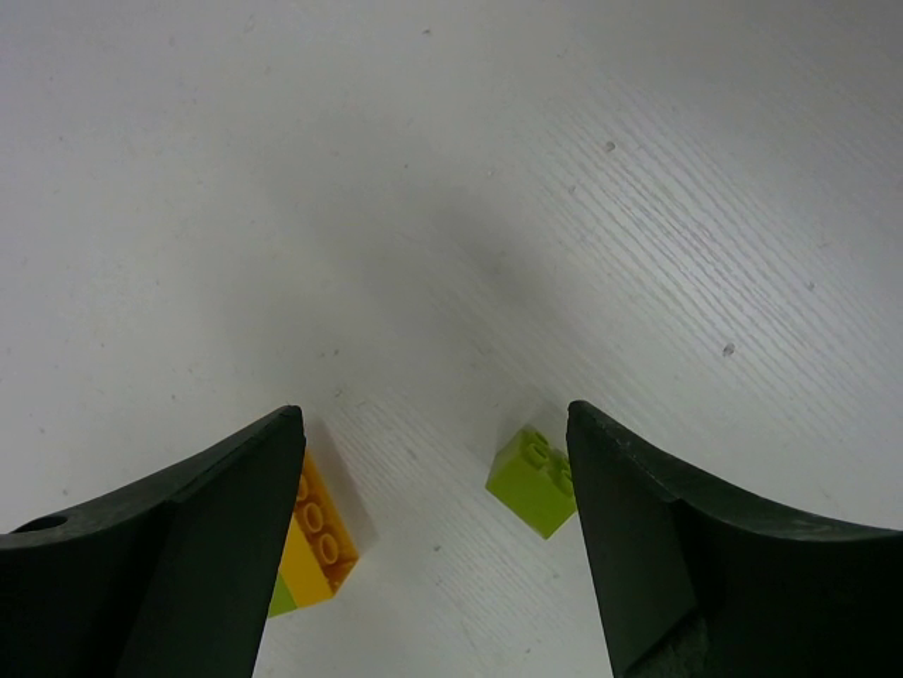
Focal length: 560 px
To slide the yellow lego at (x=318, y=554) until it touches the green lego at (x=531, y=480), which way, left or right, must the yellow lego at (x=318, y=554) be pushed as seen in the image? right
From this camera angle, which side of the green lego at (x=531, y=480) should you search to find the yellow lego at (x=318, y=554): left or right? left
